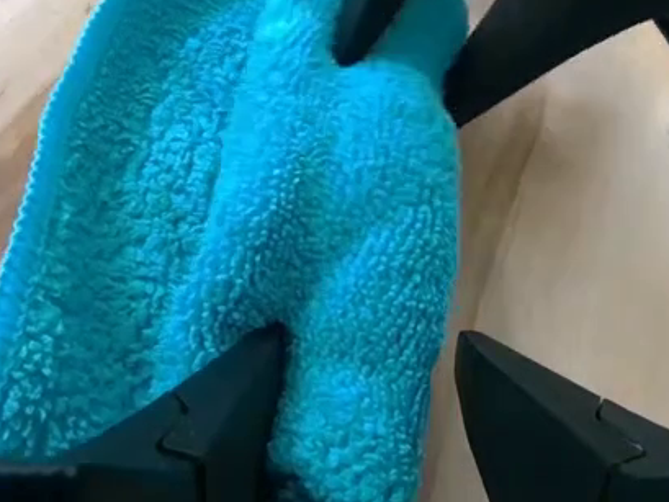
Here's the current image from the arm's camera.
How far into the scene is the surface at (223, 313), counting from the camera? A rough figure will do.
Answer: It's about 4 inches away.
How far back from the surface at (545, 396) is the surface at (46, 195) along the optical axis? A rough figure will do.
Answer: It's 1 inch farther away.
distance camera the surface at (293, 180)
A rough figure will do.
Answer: Close to 4 inches.
